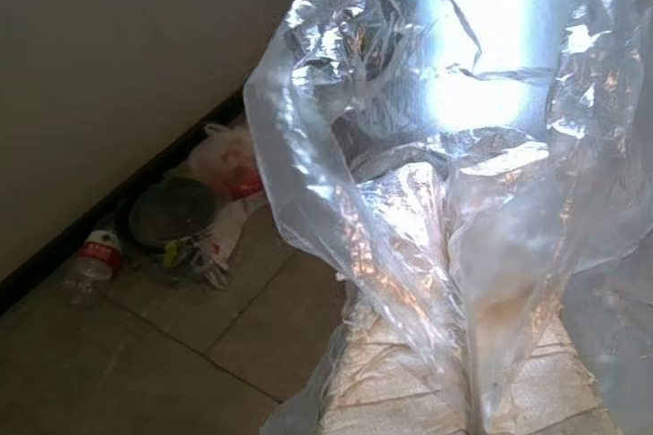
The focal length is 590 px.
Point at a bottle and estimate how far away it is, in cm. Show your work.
Pixel: (93, 268)
Endpoints: (75, 305), (114, 225)
Apparent span = sqrt((114 - 75)**2 + (305 - 225)**2) = 89 px
Real span ~ 14.7 cm
Depth = focal length * real span / apparent span = 590 * 14.7 / 89 = 97.4 cm
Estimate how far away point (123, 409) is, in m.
0.84
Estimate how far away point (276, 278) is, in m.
0.98
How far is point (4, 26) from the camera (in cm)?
83.2
